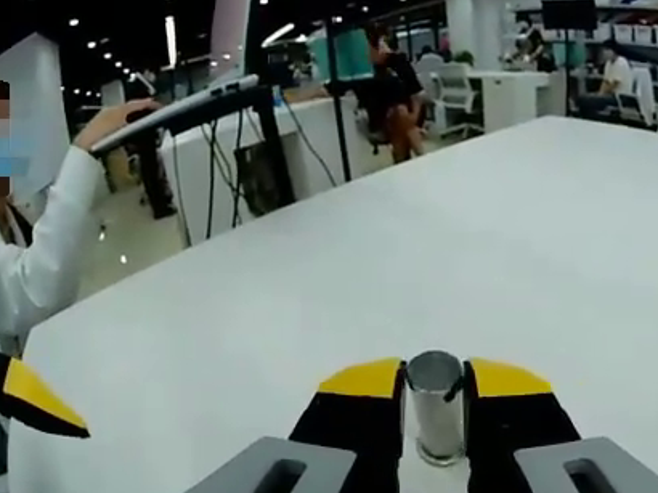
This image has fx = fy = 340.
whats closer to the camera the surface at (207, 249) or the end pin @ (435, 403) the end pin @ (435, 403)
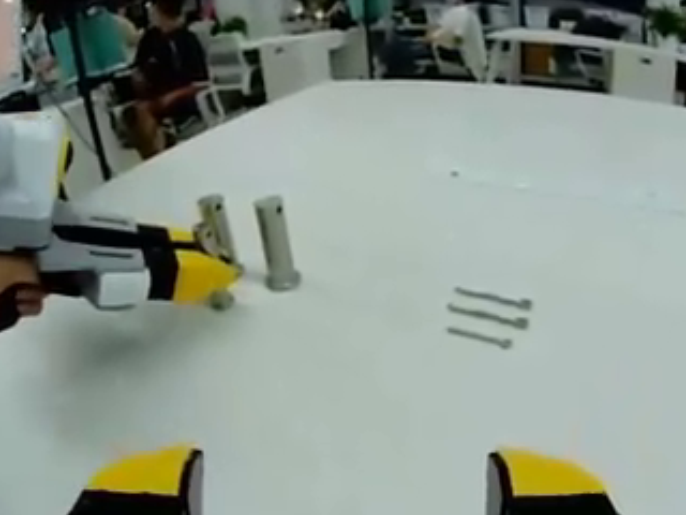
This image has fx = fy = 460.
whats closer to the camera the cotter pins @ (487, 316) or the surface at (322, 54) the cotter pins @ (487, 316)
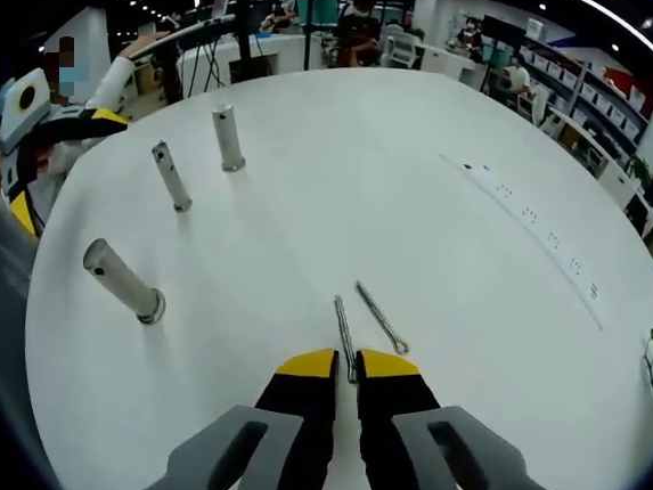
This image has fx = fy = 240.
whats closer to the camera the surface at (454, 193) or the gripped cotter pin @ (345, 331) the gripped cotter pin @ (345, 331)
